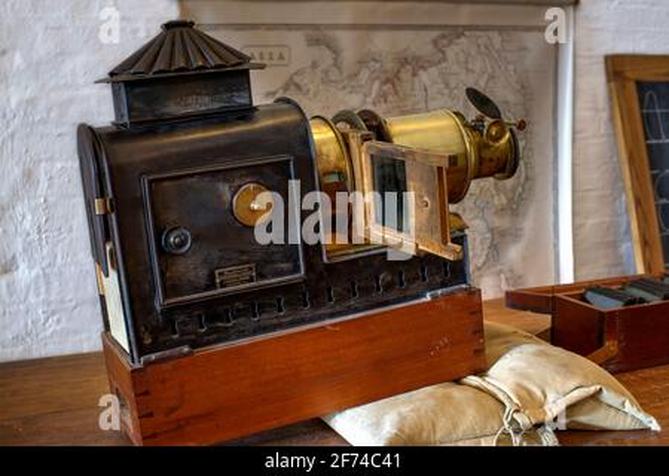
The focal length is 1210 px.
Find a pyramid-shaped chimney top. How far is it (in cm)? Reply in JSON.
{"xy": [180, 78], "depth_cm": 127.5}
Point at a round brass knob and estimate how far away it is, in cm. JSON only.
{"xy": [251, 204], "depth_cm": 127.7}
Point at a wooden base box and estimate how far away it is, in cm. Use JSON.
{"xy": [296, 372], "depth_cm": 131.4}
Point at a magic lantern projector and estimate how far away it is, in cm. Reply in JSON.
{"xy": [216, 213], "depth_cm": 126.8}
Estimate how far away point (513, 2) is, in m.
1.868
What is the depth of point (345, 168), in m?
1.345
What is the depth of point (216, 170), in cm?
126.2
